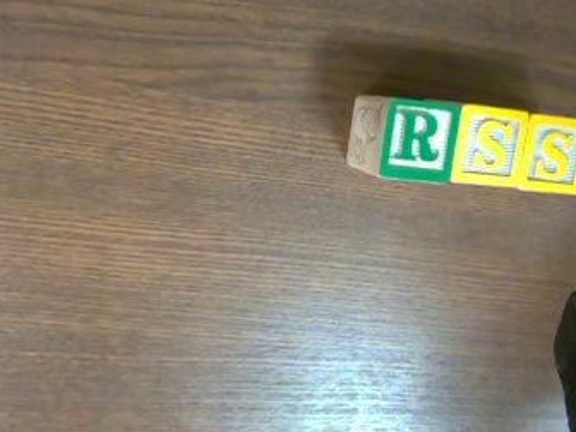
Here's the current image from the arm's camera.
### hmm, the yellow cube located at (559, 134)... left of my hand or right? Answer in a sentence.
It's right for the yellow cube located at (559, 134).

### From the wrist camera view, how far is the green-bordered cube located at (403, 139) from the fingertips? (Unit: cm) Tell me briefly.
12.9cm, roughly.

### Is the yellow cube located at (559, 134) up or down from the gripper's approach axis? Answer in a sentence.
It's down.

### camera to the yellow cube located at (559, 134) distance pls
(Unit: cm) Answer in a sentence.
That's 22.0cm.

